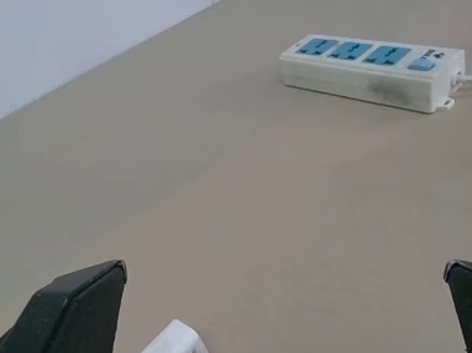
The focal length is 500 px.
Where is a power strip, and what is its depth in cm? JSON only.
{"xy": [407, 76], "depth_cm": 40.6}
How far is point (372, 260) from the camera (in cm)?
31.7
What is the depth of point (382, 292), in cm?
29.5
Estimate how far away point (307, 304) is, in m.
0.305
